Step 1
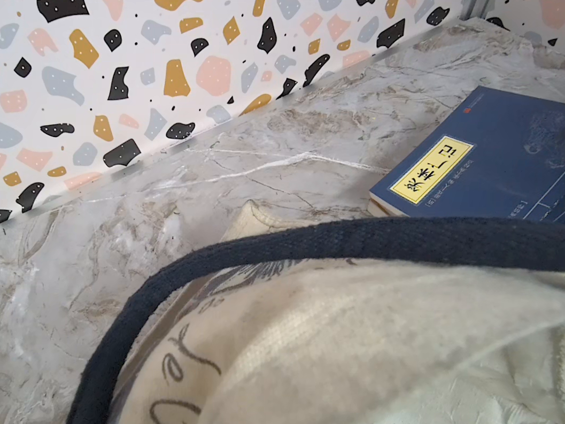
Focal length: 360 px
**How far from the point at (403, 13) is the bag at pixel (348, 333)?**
Around 72.7 cm.

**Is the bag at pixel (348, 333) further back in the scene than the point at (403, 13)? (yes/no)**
no

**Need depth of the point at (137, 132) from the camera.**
Roughly 52.0 cm.

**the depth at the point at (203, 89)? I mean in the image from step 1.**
Somewhere near 55.3 cm.

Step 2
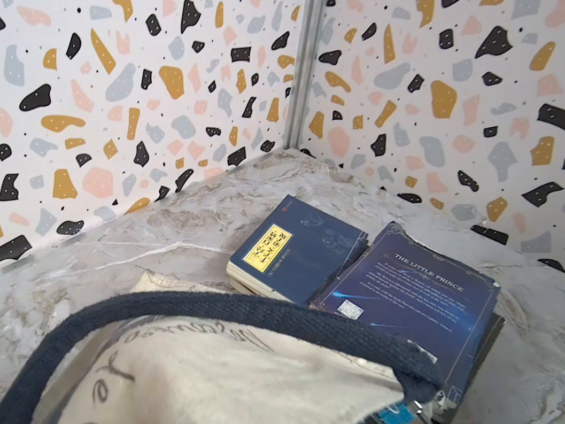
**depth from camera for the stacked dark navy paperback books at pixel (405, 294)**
Maybe 45.9 cm.

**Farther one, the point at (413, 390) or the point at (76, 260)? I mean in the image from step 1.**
The point at (76, 260).

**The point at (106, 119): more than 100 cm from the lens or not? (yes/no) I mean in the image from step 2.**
no

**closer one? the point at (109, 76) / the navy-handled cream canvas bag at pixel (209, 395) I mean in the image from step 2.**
Going with the navy-handled cream canvas bag at pixel (209, 395).

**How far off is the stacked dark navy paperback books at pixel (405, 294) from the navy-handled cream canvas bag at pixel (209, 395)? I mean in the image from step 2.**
Straight line: 40.9 cm.

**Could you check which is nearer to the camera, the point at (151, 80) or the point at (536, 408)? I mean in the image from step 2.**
The point at (536, 408) is nearer.

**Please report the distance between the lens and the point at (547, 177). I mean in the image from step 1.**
The point at (547, 177) sits about 44.2 cm away.

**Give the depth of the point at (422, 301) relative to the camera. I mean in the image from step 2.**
Maybe 45.8 cm.

